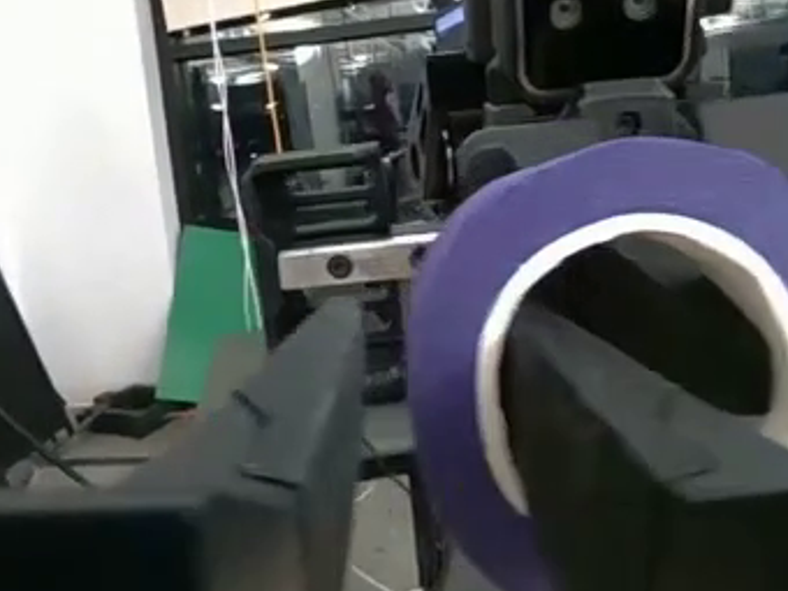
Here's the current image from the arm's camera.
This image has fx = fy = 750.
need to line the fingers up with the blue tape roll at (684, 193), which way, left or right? Looks like right.
